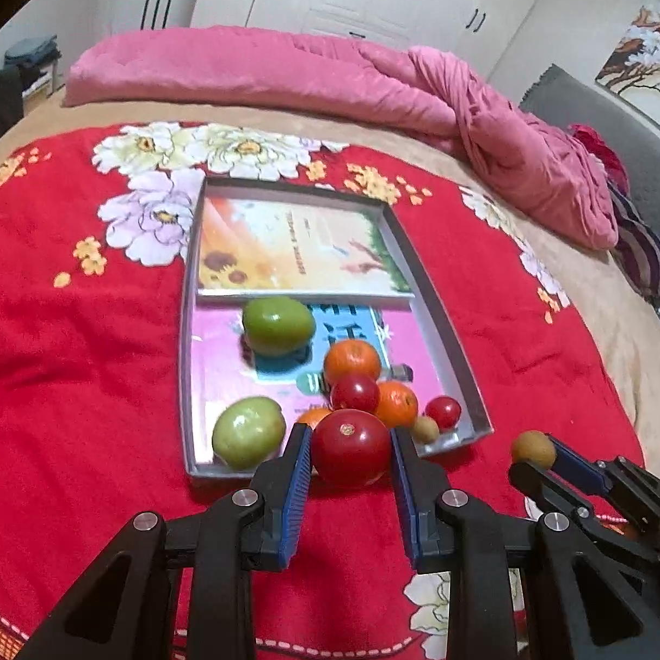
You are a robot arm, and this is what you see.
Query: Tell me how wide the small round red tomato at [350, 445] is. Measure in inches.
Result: 1.1 inches
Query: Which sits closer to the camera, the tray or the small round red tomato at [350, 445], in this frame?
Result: the small round red tomato
